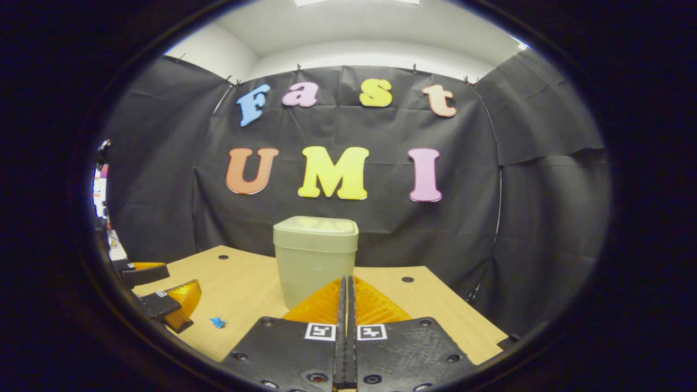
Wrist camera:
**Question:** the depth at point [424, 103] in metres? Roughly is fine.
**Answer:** 0.79m

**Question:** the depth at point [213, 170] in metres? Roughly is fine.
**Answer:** 0.80m

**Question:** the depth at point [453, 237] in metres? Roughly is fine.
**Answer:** 0.77m

